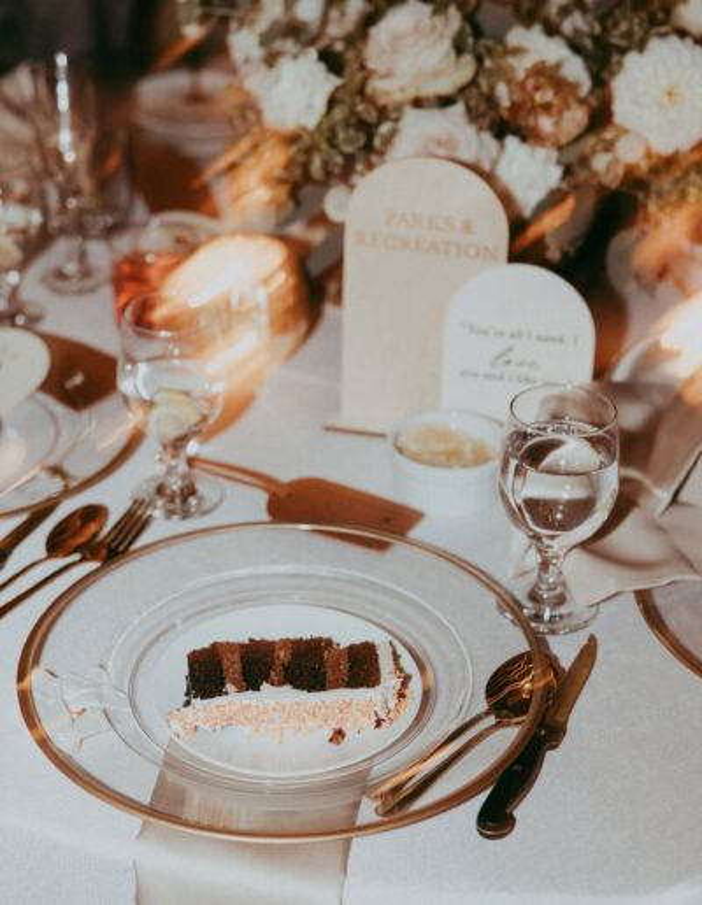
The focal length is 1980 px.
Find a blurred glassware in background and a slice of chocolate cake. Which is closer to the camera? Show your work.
Blurred glassware in background: at (78, 172), depth ≈ 182.4 cm
Slice of chocolate cake: at (292, 686), depth ≈ 117.3 cm
Compare the depths: 117.3 < 182.4
Closer to the camera: slice of chocolate cake
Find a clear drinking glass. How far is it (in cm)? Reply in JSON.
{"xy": [558, 488], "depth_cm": 126.4}
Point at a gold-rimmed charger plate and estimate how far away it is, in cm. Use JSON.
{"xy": [213, 591], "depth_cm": 127.2}
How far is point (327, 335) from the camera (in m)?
1.665
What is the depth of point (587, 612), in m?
1.278
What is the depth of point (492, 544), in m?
1.359
